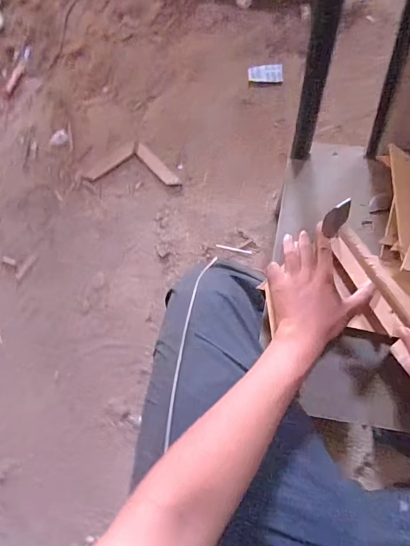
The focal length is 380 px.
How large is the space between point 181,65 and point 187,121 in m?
0.20

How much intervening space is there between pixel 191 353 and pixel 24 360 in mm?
783

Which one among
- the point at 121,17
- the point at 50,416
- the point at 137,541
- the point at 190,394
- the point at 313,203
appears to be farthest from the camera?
the point at 121,17

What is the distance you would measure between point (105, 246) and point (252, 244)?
418mm

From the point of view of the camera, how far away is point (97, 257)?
109.1 centimetres

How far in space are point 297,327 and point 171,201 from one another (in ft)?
2.28

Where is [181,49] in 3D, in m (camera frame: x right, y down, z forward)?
(-0.074, -0.708, 1.177)

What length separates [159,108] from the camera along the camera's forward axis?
1143 millimetres

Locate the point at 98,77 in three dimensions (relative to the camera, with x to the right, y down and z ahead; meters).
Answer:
(-0.325, -0.596, 1.147)

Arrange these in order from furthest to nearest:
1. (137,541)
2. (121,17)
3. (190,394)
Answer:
(121,17) → (190,394) → (137,541)

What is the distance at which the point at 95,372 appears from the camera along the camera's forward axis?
1.05 m

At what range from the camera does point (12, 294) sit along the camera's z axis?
3.629 ft

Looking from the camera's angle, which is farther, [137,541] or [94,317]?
[94,317]

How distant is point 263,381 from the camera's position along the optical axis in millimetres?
427

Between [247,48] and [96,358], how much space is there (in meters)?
1.02

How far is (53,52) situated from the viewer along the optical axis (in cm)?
117.9

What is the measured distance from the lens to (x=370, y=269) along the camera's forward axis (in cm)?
42.7

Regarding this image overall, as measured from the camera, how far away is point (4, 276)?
1113mm

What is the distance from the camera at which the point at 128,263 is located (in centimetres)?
106.9

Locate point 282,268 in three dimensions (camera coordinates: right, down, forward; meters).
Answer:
(0.109, -0.007, 0.531)

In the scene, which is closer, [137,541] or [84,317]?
[137,541]

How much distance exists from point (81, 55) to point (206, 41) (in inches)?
15.32

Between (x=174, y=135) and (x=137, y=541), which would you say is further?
(x=174, y=135)
